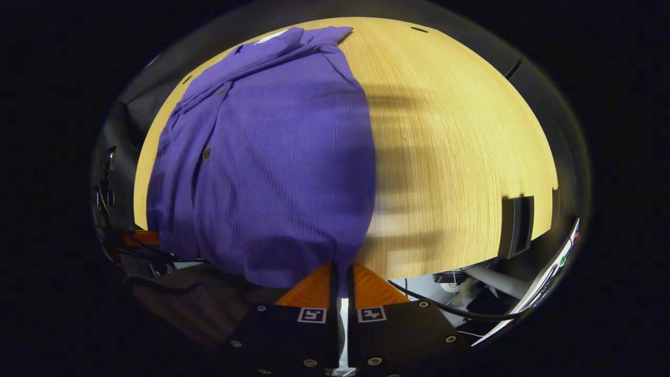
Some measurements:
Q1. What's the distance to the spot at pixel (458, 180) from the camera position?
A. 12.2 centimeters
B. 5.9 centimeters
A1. A

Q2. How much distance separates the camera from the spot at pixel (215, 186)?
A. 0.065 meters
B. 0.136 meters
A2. B

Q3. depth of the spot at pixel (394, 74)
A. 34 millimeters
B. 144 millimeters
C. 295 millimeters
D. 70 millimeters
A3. B

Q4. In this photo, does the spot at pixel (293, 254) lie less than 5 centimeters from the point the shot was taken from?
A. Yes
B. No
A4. B

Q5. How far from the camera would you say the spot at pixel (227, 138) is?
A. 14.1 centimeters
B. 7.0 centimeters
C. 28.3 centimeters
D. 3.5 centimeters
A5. A

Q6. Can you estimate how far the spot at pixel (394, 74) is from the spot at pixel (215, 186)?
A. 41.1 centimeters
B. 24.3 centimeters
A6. B

